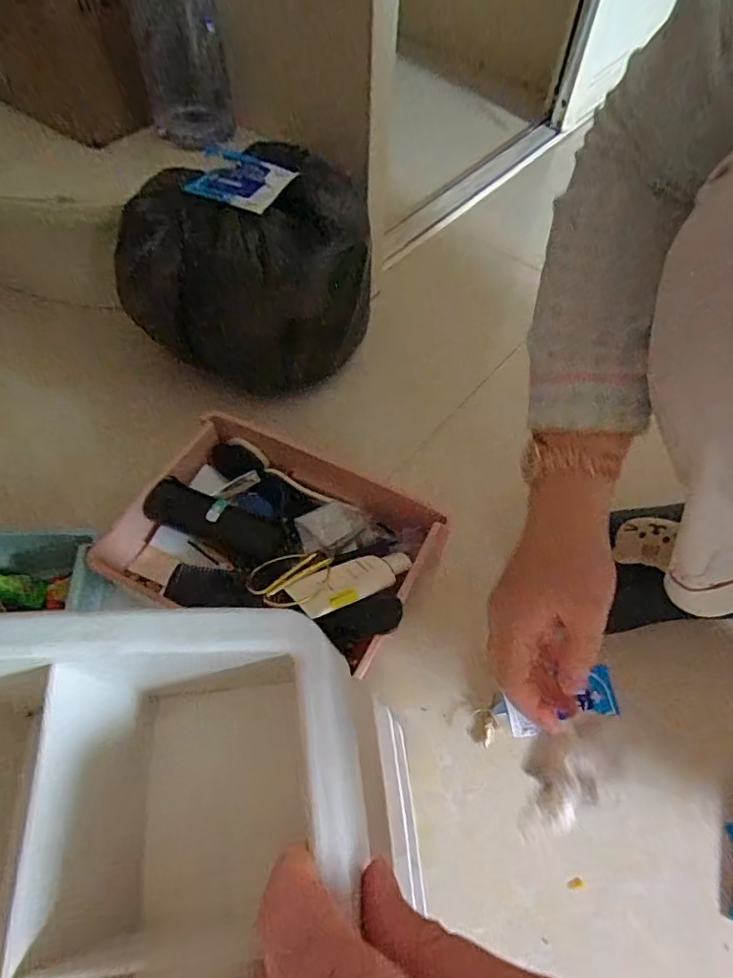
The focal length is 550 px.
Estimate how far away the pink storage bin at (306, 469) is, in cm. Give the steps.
Edge pixels: (149, 487), (407, 603)
Physical span ≈ 26.0 cm
Span in pixels = √((407 - 149)² + (603 - 487)²) = 283 px
Distance from the camera = focal length × physical span / span in pixels = 550 × 26.0 / 283 = 50.5 cm
